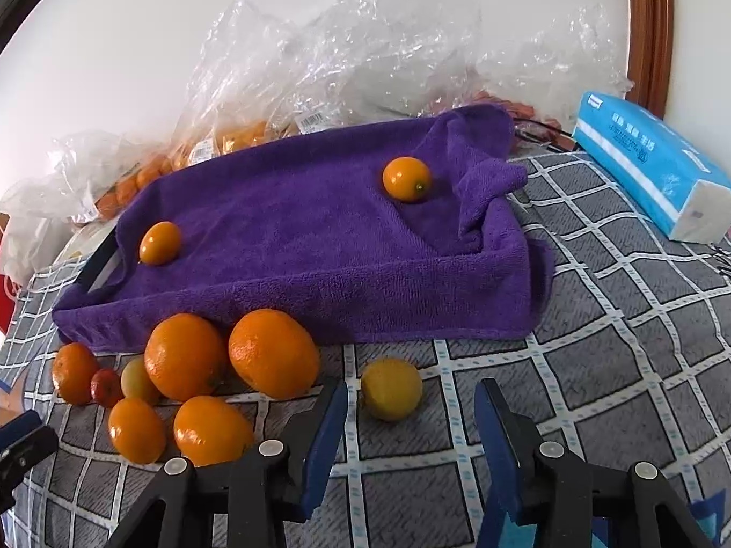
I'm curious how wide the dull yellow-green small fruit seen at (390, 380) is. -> 23 mm.
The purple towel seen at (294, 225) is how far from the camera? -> 219 mm.
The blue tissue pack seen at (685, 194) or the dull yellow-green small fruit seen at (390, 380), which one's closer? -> The dull yellow-green small fruit.
